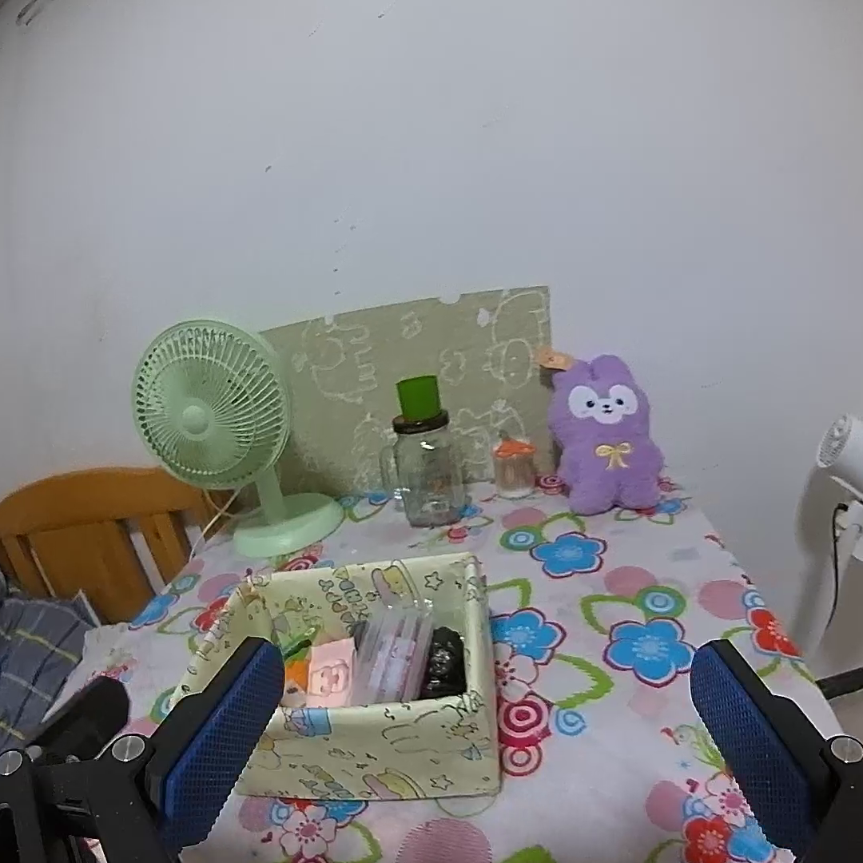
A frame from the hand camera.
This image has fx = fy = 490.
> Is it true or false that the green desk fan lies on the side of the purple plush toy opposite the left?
false
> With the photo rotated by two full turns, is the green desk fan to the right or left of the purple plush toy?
left
